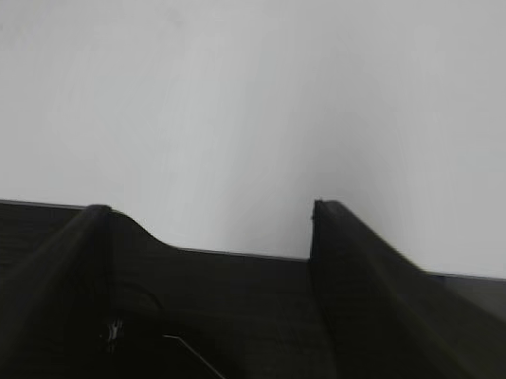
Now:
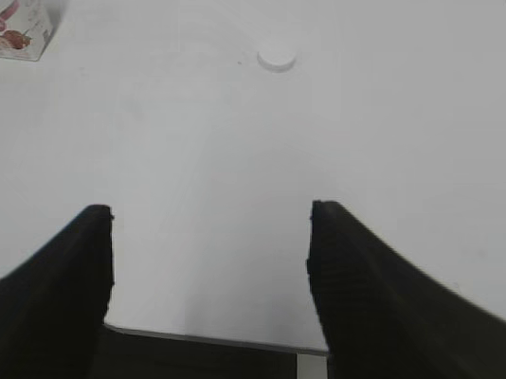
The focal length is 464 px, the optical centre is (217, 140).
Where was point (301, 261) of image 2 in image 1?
[358, 178]
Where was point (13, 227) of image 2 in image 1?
[66, 157]
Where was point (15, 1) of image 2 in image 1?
out of view
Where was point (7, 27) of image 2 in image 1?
out of view
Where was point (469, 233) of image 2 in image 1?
out of view
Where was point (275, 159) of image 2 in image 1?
[328, 68]
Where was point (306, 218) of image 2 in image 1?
[363, 132]
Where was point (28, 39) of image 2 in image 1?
out of view
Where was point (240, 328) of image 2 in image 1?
[294, 248]
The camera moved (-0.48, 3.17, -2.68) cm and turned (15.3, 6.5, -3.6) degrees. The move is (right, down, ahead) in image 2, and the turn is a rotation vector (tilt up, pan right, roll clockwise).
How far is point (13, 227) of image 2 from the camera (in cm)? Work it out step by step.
Match in image 1: (66, 157)
Lens distortion: small
Without the rotation = (66, 157) rotated by (-15.3, -6.5, 3.6) degrees = (-8, 277)
Parallax in y = 277 - 227 = 50 px
Pixels from centre = 277 - 140 = 137 px
Depth = (focal length × move down - pixels from centre × move ahead) / parallax = (464 × 3.17 - 137 × (-2.68)) / 50 = (1470.88 - (-367.16)) / 50 = 1838.04 / 50 = 36.8 cm
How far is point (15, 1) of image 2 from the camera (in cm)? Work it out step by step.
Match in image 1: out of view, so can't triangulate
Estimated depth ≈ 41.4 cm
